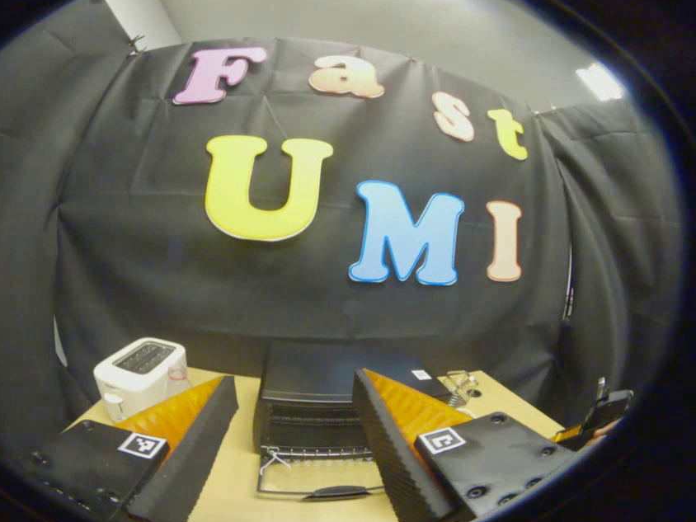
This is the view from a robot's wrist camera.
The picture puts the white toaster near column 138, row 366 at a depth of 343 mm.
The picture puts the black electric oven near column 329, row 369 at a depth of 465 mm.
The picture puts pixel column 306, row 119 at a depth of 685 mm.
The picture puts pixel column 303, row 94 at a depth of 679 mm.
